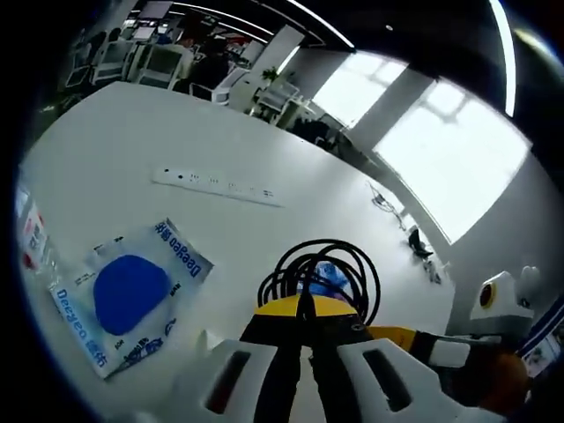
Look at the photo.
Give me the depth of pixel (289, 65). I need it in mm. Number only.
4305
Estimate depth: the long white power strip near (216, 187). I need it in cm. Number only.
33.9
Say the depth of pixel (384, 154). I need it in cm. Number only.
235.2
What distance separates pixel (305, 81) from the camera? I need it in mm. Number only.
3834
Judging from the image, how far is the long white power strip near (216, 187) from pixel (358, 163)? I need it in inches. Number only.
88.6
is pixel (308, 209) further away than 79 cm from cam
Nope.
